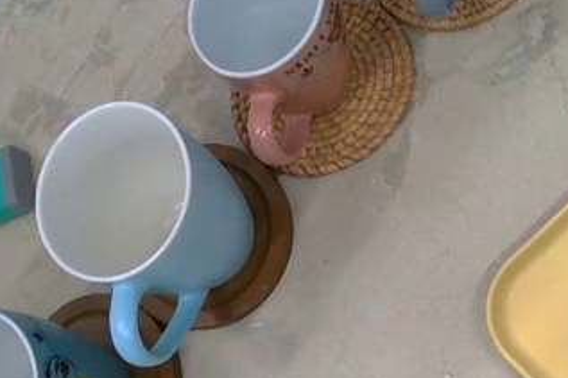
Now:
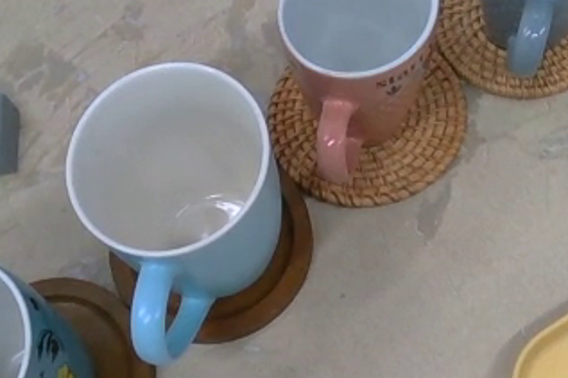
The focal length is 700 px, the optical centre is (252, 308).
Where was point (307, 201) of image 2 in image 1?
[280, 179]
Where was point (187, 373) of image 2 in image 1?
[206, 357]
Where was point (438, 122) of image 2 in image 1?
[386, 74]
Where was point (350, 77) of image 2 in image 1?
[259, 74]
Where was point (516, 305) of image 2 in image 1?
[488, 236]
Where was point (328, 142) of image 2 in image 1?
[261, 133]
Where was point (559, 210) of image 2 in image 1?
[517, 132]
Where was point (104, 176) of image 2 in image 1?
[74, 215]
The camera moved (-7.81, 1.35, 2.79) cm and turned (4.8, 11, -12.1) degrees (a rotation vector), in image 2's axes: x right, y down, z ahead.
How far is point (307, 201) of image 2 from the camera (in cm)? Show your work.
Same point in image 1: (280, 179)
Lens distortion: small
With the camera's turn undone = (280, 179) rotated by (-4.8, -11, 12.1) degrees = (166, 232)
Disparity in x = 166 − 307 = -141 px
Pixels from centre = 166 − 252 = -86 px
Depth = (focal length × move right − pixels from centre × move ahead) ÷ disparity = (700 × (-7.81) − (-86) × 2.79) ÷ (-141) = (-5467 − (-239.94)) ÷ (-141) = -5227.06 ÷ (-141) = 37.1 cm
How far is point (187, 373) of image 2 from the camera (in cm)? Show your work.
Same point in image 1: (206, 357)
Lens distortion: small
With the camera's turn undone = (206, 357) rotated by (-4.8, -11, 12.1) degrees = (51, 393)
Disparity in x = 51 − 187 = -136 px
Pixels from centre = 51 − 252 = -201 px
Depth = (focal length × move right − pixels from centre × move ahead) ÷ disparity = (700 × (-7.81) − (-201) × 2.79) ÷ (-136) = (-5467 − (-560.79)) ÷ (-136) = -4906.21 ÷ (-136) = 36.1 cm
